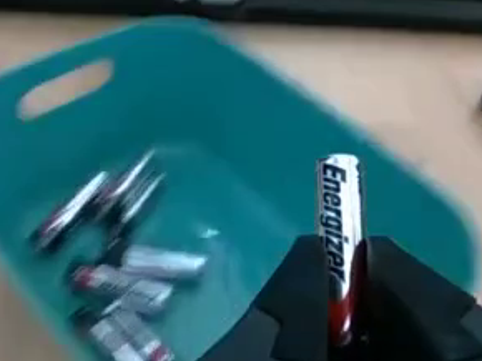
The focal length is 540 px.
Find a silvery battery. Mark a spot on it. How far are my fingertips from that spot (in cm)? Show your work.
Where the fingertips would meet: at (343, 259), depth ≈ 10.9 cm
Silvery battery: at (142, 295), depth ≈ 24.6 cm
Forward = object depth - fingertip depth = 24.6 - 10.9 = 13.7 cm
Right of the fingertips ≈ -7.9 cm
Down from the fingertips ≈ 4.0 cm
Straight-line distance = √(forward² + right² + down²) = √(13.7² + (-7.9)² + 4.0²) = 16.3 cm
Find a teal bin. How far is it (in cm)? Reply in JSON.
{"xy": [193, 100], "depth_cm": 29.8}
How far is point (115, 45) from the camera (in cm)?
26.3
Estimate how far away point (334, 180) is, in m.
0.104
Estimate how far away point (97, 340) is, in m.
0.232
